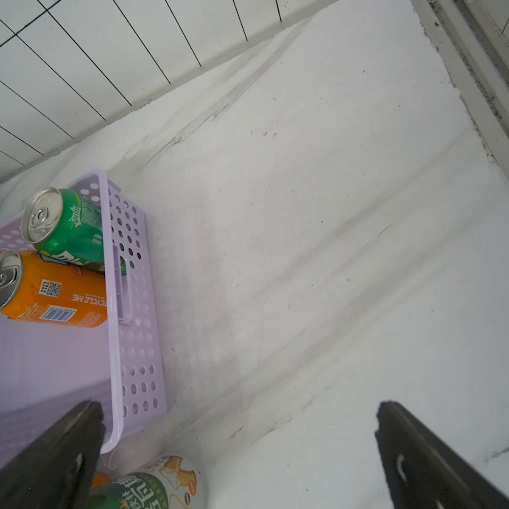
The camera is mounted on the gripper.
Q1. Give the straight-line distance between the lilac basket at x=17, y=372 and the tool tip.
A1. I estimate 43.3 cm.

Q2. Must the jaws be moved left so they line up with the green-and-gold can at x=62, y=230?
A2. yes

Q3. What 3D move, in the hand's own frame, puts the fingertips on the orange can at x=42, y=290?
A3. In the gripper's frame, the offset from the fingertips to the orange can at x=42, y=290 is 19.0 cm left, 6.3 cm down and 16.5 cm forward.

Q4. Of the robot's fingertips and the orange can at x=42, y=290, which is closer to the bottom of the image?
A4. The robot's fingertips are nearer the bottom of the image than the orange can at x=42, y=290.

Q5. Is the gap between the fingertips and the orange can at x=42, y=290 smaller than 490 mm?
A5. yes

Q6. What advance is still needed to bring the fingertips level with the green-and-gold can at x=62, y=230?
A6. 18.5 cm forward.

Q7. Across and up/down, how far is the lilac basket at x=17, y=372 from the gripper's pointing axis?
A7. The gripper should go 30.5 cm left and 21.9 cm down.

